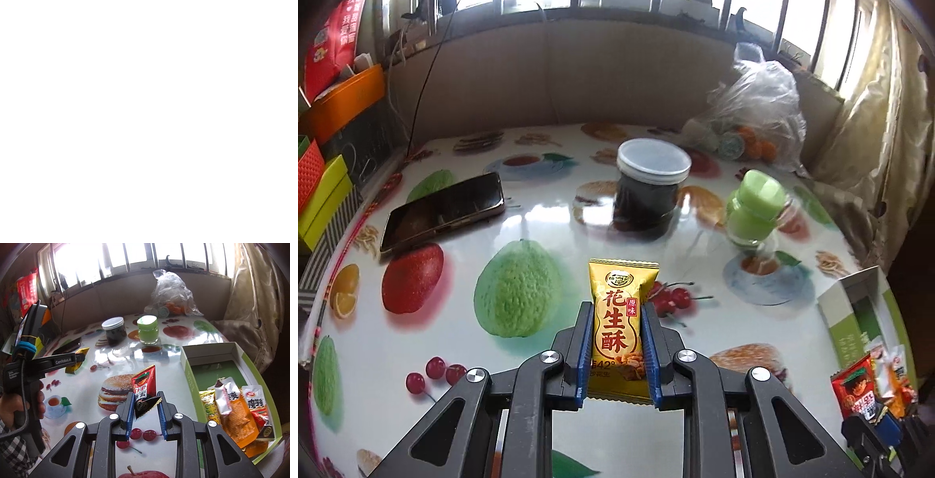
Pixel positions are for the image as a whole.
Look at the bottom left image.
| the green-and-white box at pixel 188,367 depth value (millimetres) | 174 |
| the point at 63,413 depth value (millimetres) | 174 |
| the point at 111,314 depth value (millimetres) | 522 |
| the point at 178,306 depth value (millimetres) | 379 |
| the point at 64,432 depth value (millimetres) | 143 |
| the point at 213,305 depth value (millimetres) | 469 |
